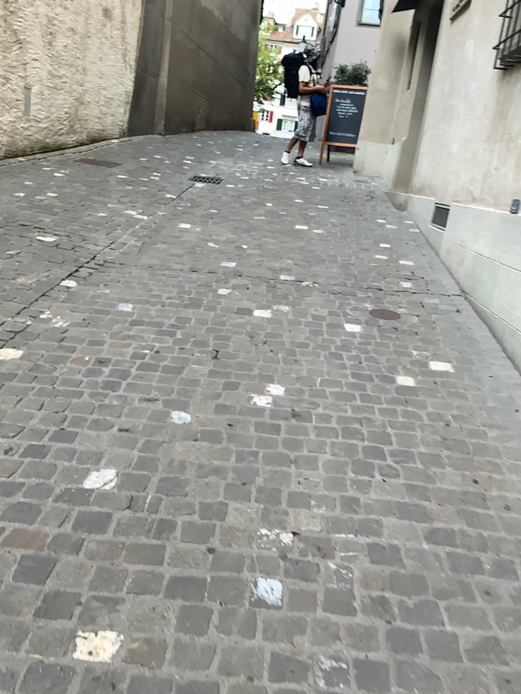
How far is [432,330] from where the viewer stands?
365 centimetres

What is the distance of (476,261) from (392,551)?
8.84ft

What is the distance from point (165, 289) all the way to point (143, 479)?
1940mm

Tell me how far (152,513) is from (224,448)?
1.49ft

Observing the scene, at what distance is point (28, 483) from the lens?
2.05 meters

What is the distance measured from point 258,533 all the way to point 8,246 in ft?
10.3

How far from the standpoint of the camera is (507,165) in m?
3.73

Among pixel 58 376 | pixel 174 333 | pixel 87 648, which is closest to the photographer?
pixel 87 648

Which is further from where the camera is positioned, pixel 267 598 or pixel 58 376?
pixel 58 376

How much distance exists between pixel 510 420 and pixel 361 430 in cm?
68

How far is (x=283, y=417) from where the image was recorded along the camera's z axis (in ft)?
8.53

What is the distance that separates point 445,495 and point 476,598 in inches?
18.7

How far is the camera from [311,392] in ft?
9.24

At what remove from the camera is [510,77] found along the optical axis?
3879 millimetres

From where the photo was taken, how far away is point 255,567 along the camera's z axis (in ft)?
5.88

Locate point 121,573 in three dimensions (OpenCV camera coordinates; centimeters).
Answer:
(-36, 59, 172)

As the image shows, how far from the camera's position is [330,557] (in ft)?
6.07

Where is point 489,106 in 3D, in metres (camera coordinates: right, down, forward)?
(1.44, -1.51, 4.21)

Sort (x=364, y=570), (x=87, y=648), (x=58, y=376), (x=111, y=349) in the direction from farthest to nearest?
1. (x=111, y=349)
2. (x=58, y=376)
3. (x=364, y=570)
4. (x=87, y=648)

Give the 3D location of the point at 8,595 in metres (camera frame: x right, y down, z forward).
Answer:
(-0.61, 0.61, 1.61)

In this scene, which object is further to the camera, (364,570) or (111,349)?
(111,349)

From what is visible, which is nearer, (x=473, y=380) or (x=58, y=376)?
(x=58, y=376)

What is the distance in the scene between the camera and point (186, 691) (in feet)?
4.59
